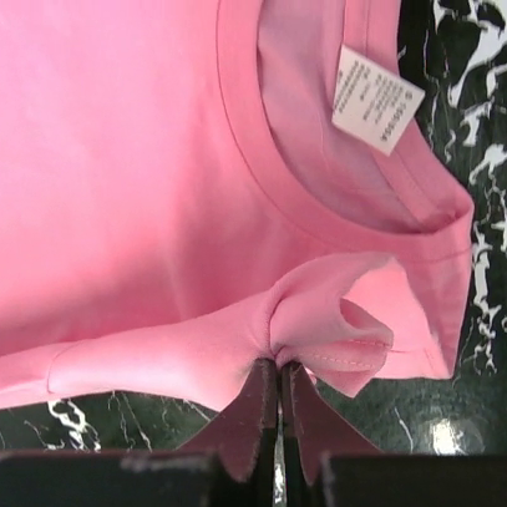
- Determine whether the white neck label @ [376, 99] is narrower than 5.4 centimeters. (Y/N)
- Y
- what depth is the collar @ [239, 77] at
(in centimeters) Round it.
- Approximately 23 centimeters.
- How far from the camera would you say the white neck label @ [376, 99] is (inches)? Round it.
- 9 inches, roughly.
